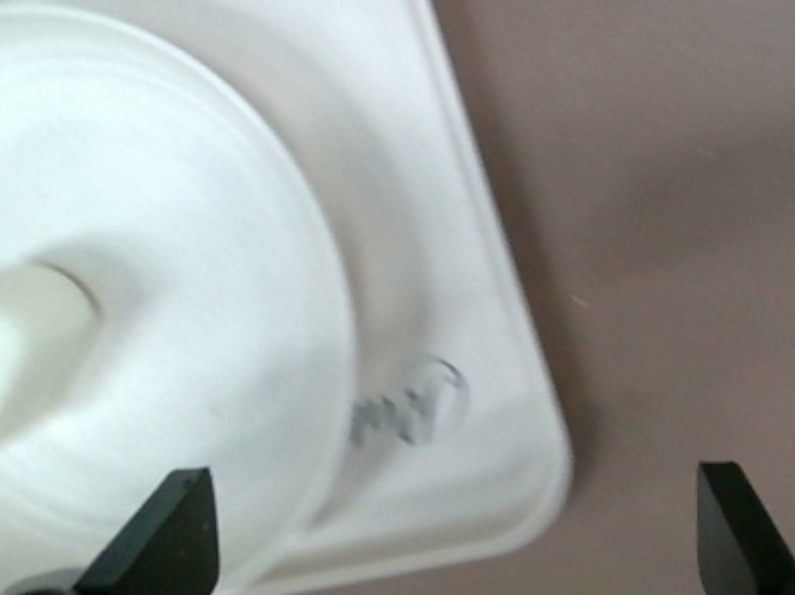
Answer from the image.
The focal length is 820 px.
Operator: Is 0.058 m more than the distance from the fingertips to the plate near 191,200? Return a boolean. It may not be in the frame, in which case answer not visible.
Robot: False
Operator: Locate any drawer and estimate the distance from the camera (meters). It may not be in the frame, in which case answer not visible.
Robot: not visible
